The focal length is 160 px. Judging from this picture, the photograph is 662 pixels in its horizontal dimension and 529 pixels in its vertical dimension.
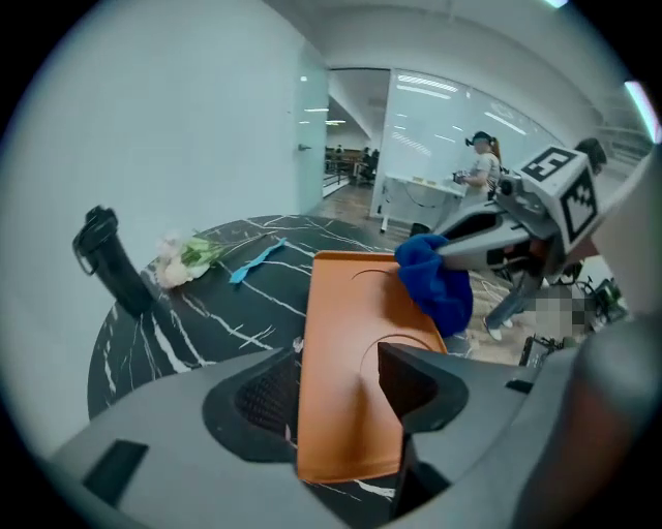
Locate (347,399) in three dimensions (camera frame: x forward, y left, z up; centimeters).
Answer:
(10.0, -1.1, -10.4)

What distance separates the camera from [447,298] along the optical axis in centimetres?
14.2

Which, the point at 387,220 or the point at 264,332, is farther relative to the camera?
the point at 387,220

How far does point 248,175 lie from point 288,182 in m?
0.572

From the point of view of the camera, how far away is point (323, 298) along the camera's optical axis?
0.588 ft

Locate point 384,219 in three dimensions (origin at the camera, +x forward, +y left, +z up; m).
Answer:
(2.243, -0.776, 0.718)

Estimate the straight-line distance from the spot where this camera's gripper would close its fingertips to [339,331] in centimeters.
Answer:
3.9

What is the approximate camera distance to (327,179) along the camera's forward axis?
3.469 m

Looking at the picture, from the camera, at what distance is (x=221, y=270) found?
12.06 inches

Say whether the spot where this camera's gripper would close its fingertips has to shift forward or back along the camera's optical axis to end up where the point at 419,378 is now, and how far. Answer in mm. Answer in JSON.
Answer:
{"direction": "back", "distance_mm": 45}

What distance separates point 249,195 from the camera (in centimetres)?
116.7

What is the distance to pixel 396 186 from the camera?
1908mm

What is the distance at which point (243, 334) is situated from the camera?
0.663 ft

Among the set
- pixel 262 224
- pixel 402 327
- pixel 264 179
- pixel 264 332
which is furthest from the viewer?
pixel 264 179

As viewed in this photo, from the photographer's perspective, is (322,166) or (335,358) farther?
(322,166)

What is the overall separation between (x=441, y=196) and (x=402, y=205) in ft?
1.770

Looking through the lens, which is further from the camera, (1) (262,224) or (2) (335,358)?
(1) (262,224)

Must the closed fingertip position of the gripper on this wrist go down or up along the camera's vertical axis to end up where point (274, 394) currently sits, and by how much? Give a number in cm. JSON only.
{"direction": "down", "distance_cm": 2.1}

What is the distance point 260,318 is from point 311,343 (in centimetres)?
13.0

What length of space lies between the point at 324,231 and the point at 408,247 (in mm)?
335

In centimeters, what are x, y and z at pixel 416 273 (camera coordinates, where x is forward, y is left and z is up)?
(14.3, -8.2, -0.6)

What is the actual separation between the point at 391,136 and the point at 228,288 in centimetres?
271.7

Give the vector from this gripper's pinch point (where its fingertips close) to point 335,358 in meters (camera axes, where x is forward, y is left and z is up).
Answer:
(0.017, 0.006, -0.028)

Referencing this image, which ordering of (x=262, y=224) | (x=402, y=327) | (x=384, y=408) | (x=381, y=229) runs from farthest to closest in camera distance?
1. (x=381, y=229)
2. (x=262, y=224)
3. (x=402, y=327)
4. (x=384, y=408)

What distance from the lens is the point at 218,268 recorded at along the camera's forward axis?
310mm

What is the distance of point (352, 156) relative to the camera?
151.43 inches

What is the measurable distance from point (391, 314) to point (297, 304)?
0.154 m
